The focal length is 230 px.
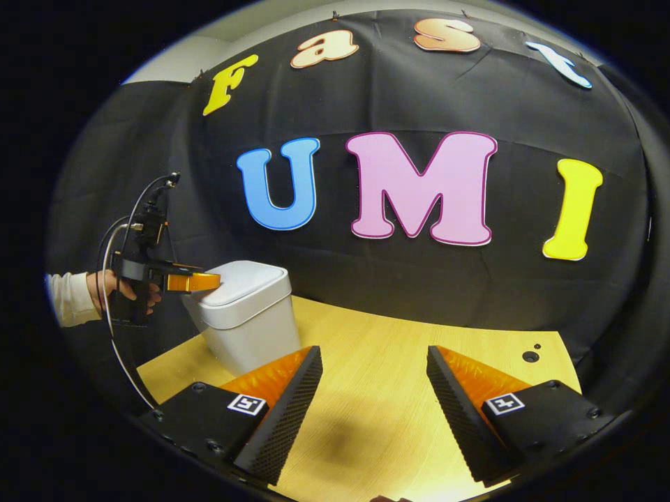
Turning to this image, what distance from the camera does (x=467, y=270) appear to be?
528mm

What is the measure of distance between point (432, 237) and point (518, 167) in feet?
1.035

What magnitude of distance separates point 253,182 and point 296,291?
49.5 centimetres

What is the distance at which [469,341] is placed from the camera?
551 millimetres

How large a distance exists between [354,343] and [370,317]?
0.152m

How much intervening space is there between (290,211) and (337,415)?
25.51 inches

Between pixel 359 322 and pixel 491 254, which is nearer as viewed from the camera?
pixel 491 254

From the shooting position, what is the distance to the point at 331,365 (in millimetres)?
528

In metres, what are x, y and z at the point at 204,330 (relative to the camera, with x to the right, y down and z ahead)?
(-0.303, 0.196, 0.414)

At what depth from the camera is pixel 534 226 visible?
38.9 centimetres

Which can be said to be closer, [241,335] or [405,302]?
[241,335]

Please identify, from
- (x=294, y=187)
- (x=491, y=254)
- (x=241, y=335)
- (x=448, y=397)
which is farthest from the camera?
(x=294, y=187)

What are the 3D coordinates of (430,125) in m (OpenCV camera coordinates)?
(0.217, -0.352, 0.422)

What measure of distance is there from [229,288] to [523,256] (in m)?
0.704

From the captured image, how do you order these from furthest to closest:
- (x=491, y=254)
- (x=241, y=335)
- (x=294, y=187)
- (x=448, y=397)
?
(x=294, y=187), (x=491, y=254), (x=241, y=335), (x=448, y=397)

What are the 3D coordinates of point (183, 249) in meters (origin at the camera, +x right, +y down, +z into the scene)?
(-0.658, -0.014, 0.800)

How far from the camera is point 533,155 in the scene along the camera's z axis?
322mm

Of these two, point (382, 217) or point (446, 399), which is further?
point (382, 217)

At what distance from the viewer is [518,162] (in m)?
0.353

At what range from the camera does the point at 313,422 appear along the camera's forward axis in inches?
13.50

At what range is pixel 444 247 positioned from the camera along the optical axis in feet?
1.752

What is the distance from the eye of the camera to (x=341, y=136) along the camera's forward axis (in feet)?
1.762

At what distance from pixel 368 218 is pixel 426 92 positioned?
431 mm
